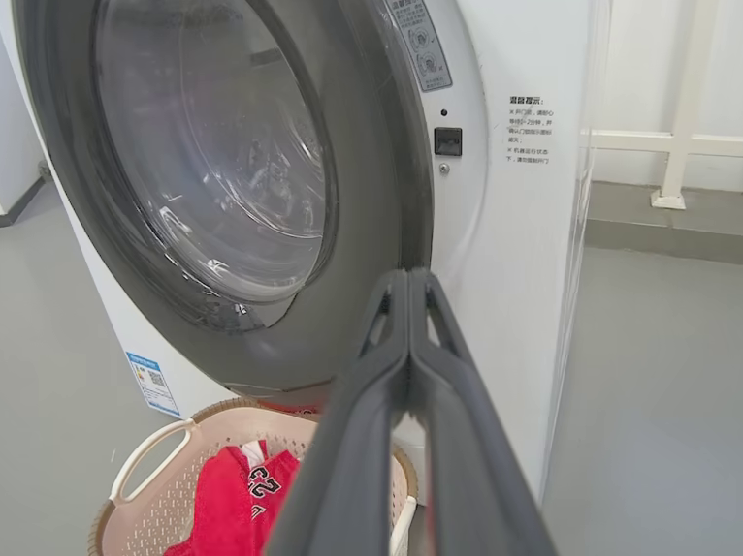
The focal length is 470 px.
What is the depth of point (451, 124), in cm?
36.8
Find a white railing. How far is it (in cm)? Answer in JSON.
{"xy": [679, 142], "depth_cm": 111.6}
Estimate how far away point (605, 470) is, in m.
0.64
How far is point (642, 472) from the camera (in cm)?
62.8
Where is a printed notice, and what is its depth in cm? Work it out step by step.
Location: (529, 126)
Edge pixels: (528, 163), (531, 96)
Span in pixels = sqrt((531 - 528)^2 + (163 - 96)^2) = 67 px
True span ≈ 4.6 cm
Distance = focal length * true span / span in pixels = 470 * 4.6 / 67 = 32.3 cm
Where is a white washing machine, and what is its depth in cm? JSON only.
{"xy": [235, 77], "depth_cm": 45.6}
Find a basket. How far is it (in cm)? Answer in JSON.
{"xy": [145, 518], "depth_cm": 50.5}
